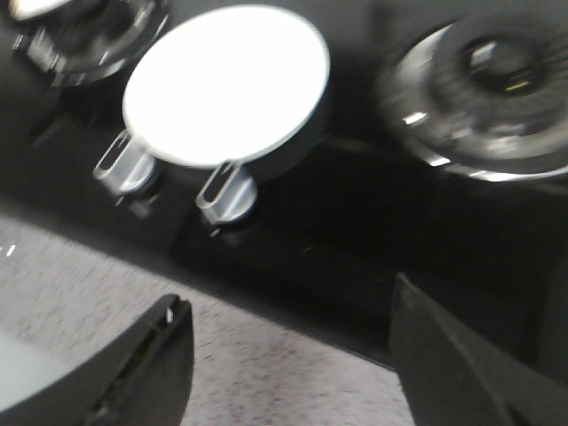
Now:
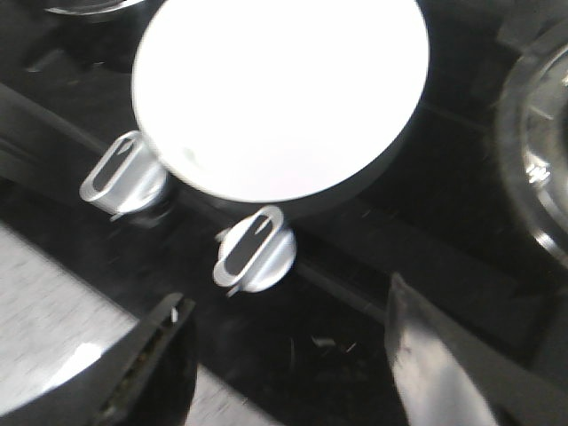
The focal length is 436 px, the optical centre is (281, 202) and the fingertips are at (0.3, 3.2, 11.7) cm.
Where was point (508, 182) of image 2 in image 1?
[391, 126]
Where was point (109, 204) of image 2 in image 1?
[114, 183]
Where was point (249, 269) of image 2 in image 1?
[221, 198]
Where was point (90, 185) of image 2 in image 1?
[99, 167]
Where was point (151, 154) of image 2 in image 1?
[140, 149]
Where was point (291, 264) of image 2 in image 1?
[254, 201]
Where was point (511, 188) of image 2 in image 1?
[394, 129]
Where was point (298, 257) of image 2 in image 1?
[260, 200]
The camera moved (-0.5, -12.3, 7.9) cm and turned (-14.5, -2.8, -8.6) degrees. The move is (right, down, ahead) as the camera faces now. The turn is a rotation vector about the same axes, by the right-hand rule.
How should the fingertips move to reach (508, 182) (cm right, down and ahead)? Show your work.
In image 1: (391, 126)
Lens distortion: small
Without the rotation = (391, 126) rotated by (14.5, 2.8, 8.6) degrees = (443, 24)
Shift in y = 24 - 182 = -158 px
Pixels from centre = 24 - 202 = -178 px
Depth = (focal length * move down - pixels from centre * move ahead) / shift = (436 * (-12.3) - (-178) * 7.9) / (-158) = (-5362.8 - (-1406.2)) / (-158) = -3956.6 / (-158) = 25.0 cm
Right of the camera = (x - centre x) * depth / focal length = (508 - 281) * 25.0 / 436 = 13.0 cm
Down from the camera = (y - centre y) * depth / focal length = (182 - 202) * 25.0 / 436 = -1.1 cm
From the fingertips = (right, down, depth) - fingertips = (13.0, -1.1, 25.0) - (0.3, 3.2, 11.7) = (12.7, -4.3, 13.3) cm
Is that point where the fingertips would close? no
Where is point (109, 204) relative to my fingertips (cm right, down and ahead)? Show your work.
In image 1: (114, 183)
Lens distortion: small
Without the rotation = (114, 183) rotated by (14.5, 2.8, 8.6) degrees = (143, 46)
Shift in y = 46 - 204 = -158 px
Pixels from centre = 46 - 202 = -156 px
Depth = (focal length * move down - pixels from centre * move ahead) / shift = (436 * (-12.3) - (-156) * 7.9) / (-158) = (-5362.8 - (-1232.4)) / (-158) = -4130.4 / (-158) = 26.1 cm
Right of the camera = (x - centre x) * depth / focal length = (109 - 281) * 26.1 / 436 = -10.3 cm
Down from the camera = (y - centre y) * depth / focal length = (204 - 202) * 26.1 / 436 = 0.1 cm
From the fingertips = (right, down, depth) - fingertips = (-10.3, 0.1, 26.1) - (0.3, 3.2, 11.7) = (-10.6, -3.1, 14.4) cm
Is that point where the fingertips would close? no
